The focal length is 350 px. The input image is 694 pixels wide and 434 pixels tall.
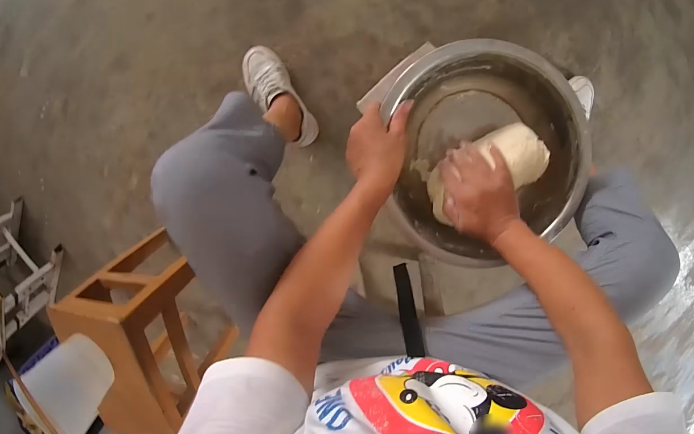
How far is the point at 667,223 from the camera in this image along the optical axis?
726 mm

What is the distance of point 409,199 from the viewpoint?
55.5cm

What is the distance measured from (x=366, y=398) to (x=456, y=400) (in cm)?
7.3

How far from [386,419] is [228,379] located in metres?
0.120

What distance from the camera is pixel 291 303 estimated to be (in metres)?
0.333

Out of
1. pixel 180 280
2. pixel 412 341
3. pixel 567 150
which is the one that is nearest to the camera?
pixel 412 341

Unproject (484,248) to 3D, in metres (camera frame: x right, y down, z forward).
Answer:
(0.214, 0.048, 0.513)

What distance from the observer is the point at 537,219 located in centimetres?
51.4

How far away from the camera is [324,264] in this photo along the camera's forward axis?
36.6cm

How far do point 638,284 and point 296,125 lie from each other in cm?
61.5

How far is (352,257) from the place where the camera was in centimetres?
39.1

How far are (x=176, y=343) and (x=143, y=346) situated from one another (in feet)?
0.444

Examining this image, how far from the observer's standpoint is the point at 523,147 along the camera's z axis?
17.07 inches

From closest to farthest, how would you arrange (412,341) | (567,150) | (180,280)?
(412,341) < (567,150) < (180,280)

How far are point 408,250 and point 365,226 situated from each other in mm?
449

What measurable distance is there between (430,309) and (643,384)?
464 millimetres

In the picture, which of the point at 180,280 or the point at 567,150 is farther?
the point at 180,280

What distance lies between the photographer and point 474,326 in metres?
0.432

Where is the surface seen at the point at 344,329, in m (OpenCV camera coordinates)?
(-0.005, 0.152, 0.458)

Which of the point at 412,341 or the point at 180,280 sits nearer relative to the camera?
the point at 412,341

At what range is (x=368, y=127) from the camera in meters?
0.439

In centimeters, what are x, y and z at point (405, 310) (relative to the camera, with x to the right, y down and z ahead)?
(8.0, 13.0, 47.0)
